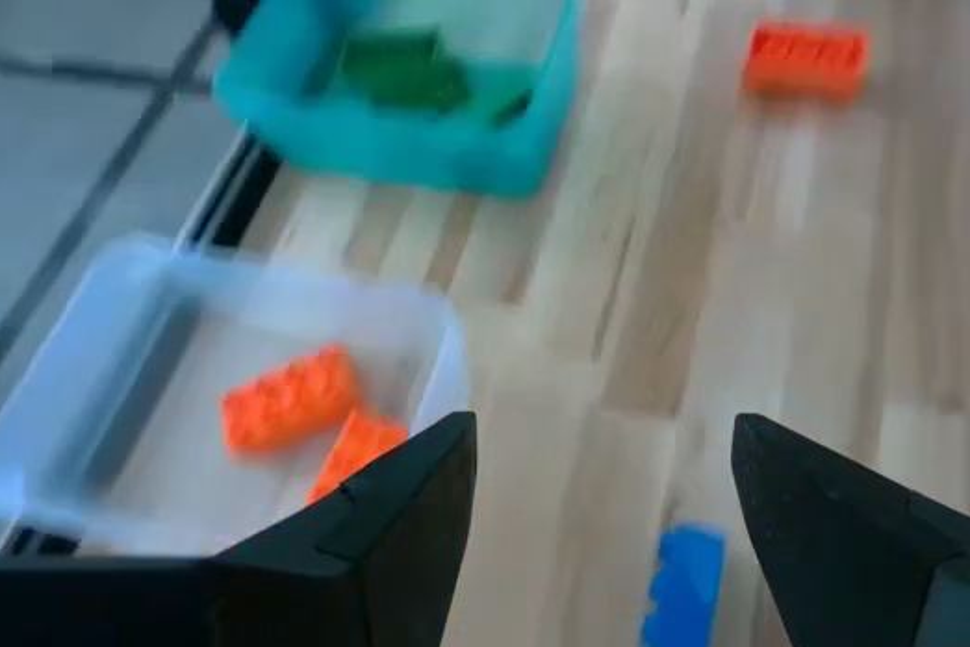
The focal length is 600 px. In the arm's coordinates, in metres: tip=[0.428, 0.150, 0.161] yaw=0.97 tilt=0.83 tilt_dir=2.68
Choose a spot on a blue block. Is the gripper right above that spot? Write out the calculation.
Blue block: pixel (687, 583)
Where the gripper would land: (647, 560)
Offset right in the image ≈ 0.015 m
Offset up in the image ≈ -0.013 m
Image right, in the arm's axes = (cos(yaw), sin(yaw)) = (cos(0.97), sin(0.97)) = (0.565, 0.825)
Image up, in the arm's axes = (-sin(yaw), cos(yaw)) = (-0.825, 0.565)
Move = offset right * image right + offset up * image up = 0.015 * (0.565, 0.825) + (-0.013) * (-0.825, 0.565) = (0.019, 0.005) m
Target = tip + move = (0.428, 0.150) + (0.019, 0.005) = (0.447, 0.155) m
Distance to move = sqrt(0.019^2 + 0.005^2) = 0.01965 m
Lined up (within 0.02 m)? 0.01965 < 0.02, so yes
